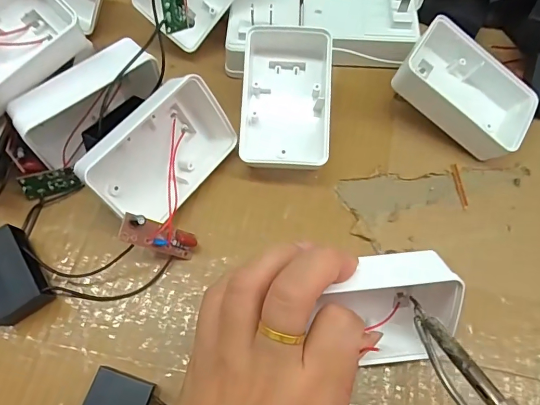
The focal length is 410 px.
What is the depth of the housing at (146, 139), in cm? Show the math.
Endpoints: (106, 204), (218, 103)
Actual size: about 9.1 cm
Size in the image = sqrt((218 - 106)^2 + (204 - 103)^2) = 151 px
Depth = focal length * actual size / size in the image = 410 * 9.1 / 151 = 24.7 cm
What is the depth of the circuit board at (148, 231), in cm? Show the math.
Endpoints: (121, 224), (193, 248)
Actual size: about 4.3 cm
Size in the image = sqrt((193 - 121)^2 + (248 - 224)^2) = 76 px
Depth = focal length * actual size / size in the image = 410 * 4.3 / 76 = 23.2 cm
